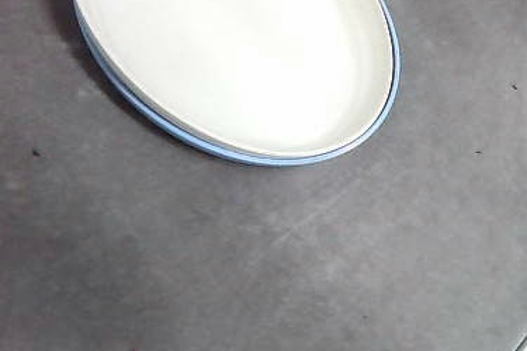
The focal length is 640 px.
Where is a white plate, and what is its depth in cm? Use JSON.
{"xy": [228, 16], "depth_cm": 39.6}
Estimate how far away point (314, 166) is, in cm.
38.9
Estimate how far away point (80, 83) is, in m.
0.342
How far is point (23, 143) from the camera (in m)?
0.316
